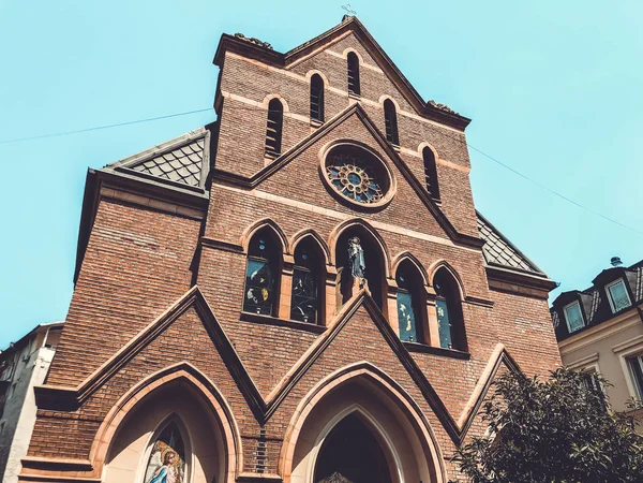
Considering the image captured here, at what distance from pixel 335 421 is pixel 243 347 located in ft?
8.00

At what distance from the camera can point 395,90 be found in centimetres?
1709

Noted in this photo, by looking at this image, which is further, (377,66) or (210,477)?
(377,66)

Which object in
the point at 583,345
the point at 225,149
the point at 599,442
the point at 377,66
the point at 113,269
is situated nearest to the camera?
the point at 599,442

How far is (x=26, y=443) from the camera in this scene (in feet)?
101

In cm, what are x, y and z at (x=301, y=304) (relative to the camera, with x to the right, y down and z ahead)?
(-45, 142, 1193)

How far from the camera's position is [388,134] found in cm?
1623

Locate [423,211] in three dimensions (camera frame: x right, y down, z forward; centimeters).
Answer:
(282, -81, 1452)

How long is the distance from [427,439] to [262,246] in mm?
5453

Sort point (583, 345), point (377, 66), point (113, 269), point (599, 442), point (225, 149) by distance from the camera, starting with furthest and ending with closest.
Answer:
point (583, 345) > point (377, 66) > point (225, 149) > point (113, 269) > point (599, 442)

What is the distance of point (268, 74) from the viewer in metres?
14.8

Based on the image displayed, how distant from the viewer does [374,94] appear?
16453 millimetres

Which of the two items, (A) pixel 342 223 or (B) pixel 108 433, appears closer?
(B) pixel 108 433

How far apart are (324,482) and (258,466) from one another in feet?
5.63

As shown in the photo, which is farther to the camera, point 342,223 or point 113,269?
point 342,223

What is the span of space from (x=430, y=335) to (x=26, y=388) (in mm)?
29695

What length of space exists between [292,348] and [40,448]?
15.5 ft

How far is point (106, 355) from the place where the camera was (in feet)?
31.1

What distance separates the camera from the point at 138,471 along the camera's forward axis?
9008 millimetres

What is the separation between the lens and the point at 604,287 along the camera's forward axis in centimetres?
2505

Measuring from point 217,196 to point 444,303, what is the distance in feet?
20.8

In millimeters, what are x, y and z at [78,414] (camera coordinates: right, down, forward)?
(-3970, 2830, 8625)

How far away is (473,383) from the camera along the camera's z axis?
12.3 meters
